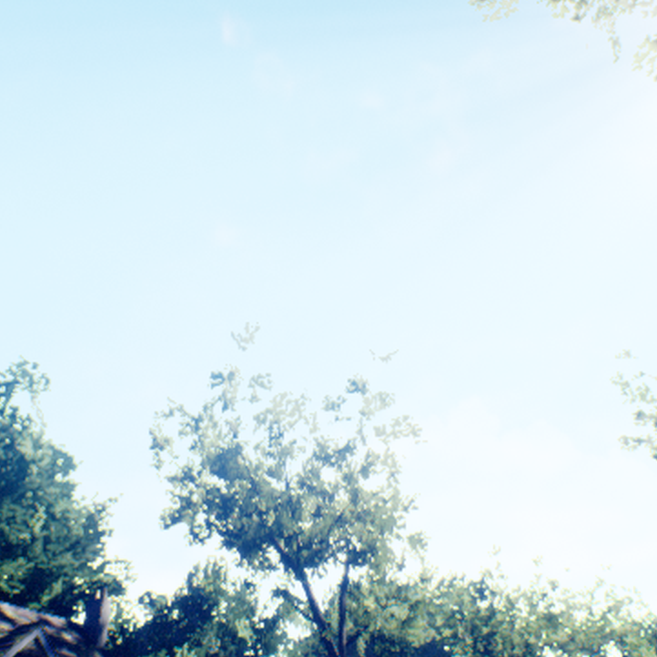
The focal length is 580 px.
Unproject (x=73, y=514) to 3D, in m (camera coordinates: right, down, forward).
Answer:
(-25.00, 17.59, 58.27)

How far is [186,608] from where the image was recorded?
80514mm

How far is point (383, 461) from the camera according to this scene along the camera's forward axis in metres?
29.2

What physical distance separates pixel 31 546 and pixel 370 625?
38.0m

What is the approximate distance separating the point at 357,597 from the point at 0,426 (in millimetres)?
37283

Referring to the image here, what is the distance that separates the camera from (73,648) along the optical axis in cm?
2645

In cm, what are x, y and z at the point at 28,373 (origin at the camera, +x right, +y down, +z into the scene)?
(-2896, 399, 5560)

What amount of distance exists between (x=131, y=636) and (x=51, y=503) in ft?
101

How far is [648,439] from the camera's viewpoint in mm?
32136

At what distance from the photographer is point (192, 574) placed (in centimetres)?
8157

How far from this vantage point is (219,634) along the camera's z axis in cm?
8289

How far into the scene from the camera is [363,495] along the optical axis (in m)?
31.4

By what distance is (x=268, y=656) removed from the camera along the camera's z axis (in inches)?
3059

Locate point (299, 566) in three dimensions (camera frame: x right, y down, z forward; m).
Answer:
(-1.52, 11.28, 29.79)

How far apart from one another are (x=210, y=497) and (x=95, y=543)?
122ft

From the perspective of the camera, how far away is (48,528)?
5696cm

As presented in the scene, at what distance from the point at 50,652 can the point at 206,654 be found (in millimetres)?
66882
